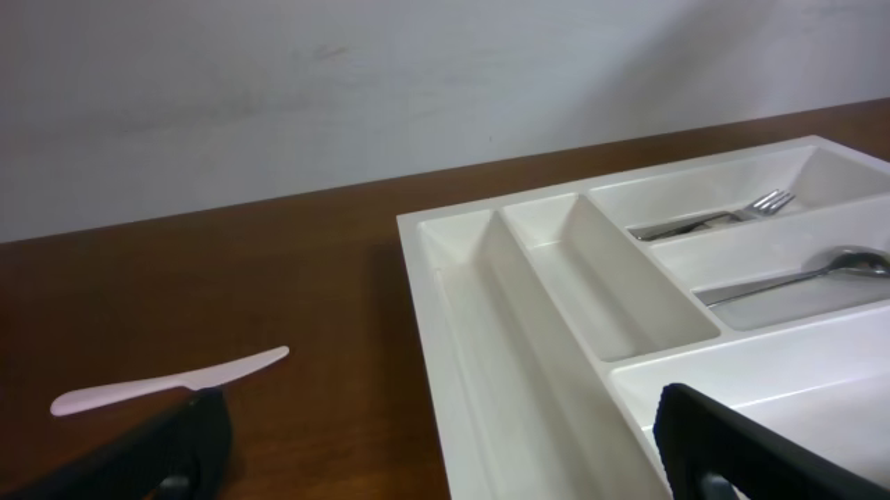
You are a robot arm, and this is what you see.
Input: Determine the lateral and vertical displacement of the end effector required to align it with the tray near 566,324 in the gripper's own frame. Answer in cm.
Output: Go 7.4 cm right and 9.1 cm down.
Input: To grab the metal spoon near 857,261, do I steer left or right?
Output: Confirmed: right.
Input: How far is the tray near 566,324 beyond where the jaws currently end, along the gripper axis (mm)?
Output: Approximately 159 mm.
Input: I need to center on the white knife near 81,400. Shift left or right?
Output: That's left.
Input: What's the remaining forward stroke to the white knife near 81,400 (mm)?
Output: Looks like 181 mm.
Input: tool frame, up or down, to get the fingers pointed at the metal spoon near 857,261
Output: The gripper should go down.
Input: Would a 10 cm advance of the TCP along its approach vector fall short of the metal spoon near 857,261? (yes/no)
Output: Yes.
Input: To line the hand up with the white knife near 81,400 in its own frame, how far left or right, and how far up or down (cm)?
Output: Shift 27.6 cm left and 17.8 cm down.
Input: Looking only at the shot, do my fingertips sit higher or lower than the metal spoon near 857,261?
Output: The fingertips are lower in the shot.
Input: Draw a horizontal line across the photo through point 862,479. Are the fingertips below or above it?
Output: The fingertips appear above point 862,479 in the photo.
